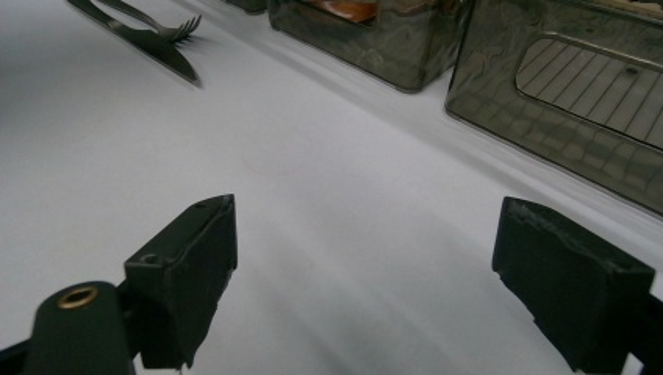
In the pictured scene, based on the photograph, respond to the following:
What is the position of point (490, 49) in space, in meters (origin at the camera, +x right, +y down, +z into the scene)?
(0.079, -0.069, 0.168)

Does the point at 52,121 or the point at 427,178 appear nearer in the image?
the point at 427,178

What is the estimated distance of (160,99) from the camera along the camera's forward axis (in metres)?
0.220

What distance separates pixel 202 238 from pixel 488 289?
0.361 feet

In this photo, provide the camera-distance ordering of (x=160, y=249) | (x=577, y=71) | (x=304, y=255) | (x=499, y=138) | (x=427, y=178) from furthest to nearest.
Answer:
(x=577, y=71) > (x=499, y=138) > (x=427, y=178) > (x=304, y=255) > (x=160, y=249)

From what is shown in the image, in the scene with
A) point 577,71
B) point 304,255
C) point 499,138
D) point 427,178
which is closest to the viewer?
point 304,255

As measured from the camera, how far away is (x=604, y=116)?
20.6 centimetres

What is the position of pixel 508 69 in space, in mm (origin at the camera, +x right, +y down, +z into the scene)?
(88, -58, 167)

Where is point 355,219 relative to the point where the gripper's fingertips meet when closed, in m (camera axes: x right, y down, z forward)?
(0.002, 0.008, 0.043)

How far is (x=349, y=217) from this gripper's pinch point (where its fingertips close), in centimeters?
4.4

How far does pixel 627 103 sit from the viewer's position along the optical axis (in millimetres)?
213

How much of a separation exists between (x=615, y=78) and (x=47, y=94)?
1.263 ft

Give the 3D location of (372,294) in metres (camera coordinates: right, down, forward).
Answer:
(0.016, 0.041, 0.132)

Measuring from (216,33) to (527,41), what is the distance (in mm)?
230

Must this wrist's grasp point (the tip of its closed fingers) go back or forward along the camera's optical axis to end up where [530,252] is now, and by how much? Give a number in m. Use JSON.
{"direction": "back", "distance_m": 0.031}

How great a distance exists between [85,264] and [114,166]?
2.33 inches

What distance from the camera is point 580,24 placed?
137mm

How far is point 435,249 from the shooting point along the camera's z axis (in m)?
0.144

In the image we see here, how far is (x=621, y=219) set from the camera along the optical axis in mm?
151

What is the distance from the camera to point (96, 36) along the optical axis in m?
0.279

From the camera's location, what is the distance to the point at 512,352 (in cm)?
11.6

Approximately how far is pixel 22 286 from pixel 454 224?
0.183 meters

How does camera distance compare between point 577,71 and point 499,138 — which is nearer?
point 499,138

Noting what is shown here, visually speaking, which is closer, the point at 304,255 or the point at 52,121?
the point at 304,255

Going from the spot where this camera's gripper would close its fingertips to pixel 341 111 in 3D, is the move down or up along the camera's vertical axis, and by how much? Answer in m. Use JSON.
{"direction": "up", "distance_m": 0.053}

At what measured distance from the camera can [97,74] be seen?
0.794 ft

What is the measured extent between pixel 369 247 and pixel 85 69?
24.8cm
